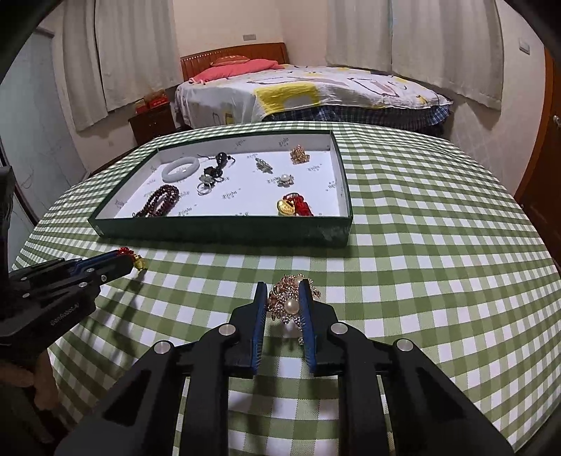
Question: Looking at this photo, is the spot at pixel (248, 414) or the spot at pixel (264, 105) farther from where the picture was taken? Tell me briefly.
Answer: That's the spot at pixel (264, 105).

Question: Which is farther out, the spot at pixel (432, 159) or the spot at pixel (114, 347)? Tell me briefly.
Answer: The spot at pixel (432, 159) is further away.

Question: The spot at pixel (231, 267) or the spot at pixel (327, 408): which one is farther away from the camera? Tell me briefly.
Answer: The spot at pixel (231, 267) is further.

